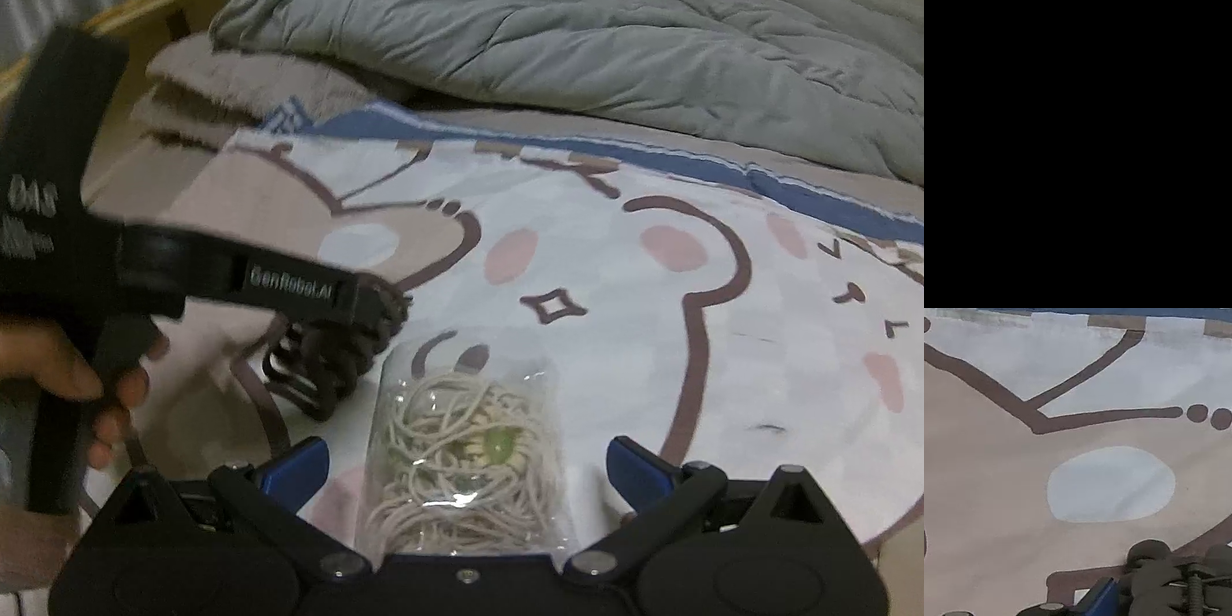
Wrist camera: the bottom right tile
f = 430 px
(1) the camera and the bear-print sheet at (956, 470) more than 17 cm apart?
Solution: Yes
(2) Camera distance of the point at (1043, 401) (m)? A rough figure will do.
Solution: 0.26 m
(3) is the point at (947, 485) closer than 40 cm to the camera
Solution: Yes
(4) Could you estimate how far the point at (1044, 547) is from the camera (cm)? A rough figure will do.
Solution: 20 cm
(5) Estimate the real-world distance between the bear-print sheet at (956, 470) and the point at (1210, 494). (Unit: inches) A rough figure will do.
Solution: 5 in
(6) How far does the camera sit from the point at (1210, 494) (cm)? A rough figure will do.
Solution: 21 cm
